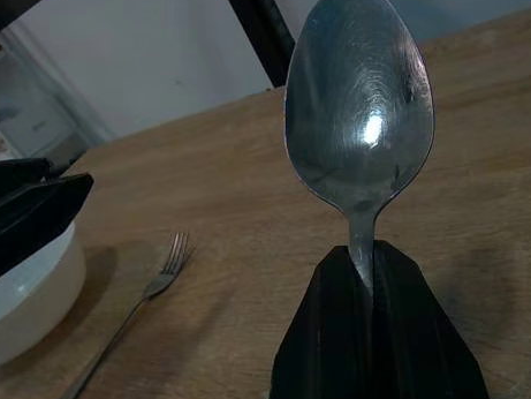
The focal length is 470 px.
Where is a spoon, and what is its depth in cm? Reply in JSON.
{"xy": [358, 100], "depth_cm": 12.2}
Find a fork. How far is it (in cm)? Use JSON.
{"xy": [112, 343], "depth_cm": 32.7}
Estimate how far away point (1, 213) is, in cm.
20.2
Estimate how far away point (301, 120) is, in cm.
12.7
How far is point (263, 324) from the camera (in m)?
0.262
